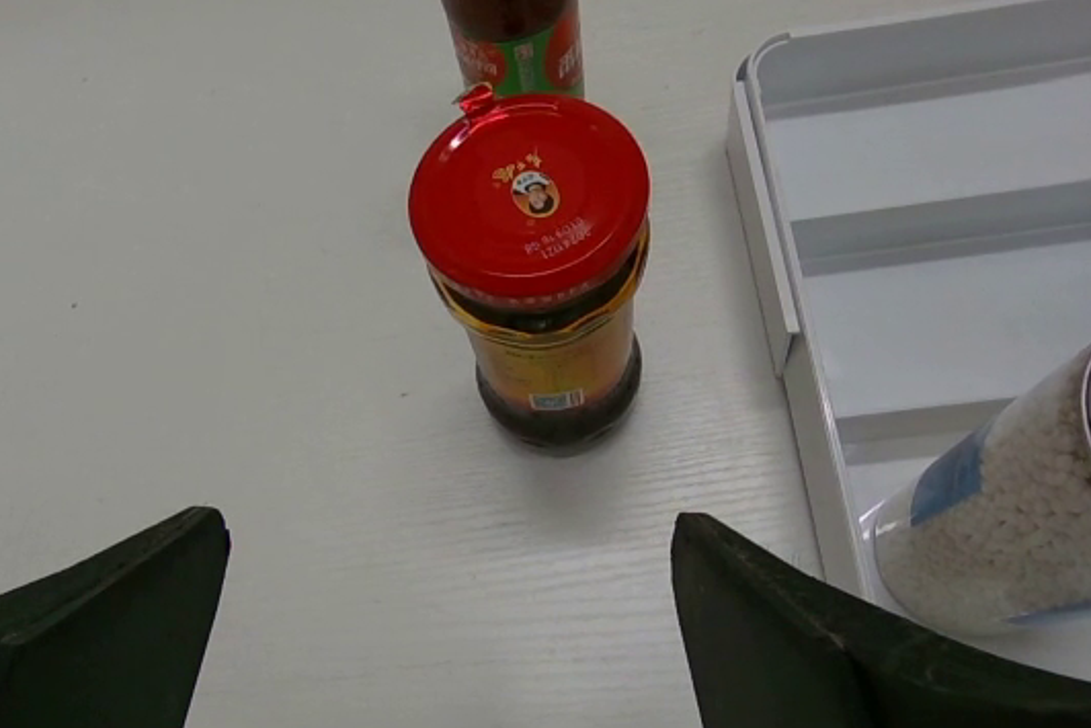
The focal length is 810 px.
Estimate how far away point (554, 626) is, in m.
0.31
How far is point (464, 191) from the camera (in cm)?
21.8
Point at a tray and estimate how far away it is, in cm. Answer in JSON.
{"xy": [936, 169], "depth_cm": 33.6}
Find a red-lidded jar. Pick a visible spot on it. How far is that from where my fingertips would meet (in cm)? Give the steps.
Where the fingertips would meet: pixel (443, 529), depth ≈ 14.9 cm
Red-lidded jar: pixel (532, 189), depth ≈ 21.5 cm
Ahead = object depth - fingertip depth = 21.5 - 14.9 = 6.6 cm
Right of the fingertips ≈ 2.1 cm
Down from the fingertips ≈ -8.3 cm
Total distance = √(ahead² + right² + down²) = √(6.6² + 2.1² + (-8.3)²) = 10.8 cm
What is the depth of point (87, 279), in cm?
40.4
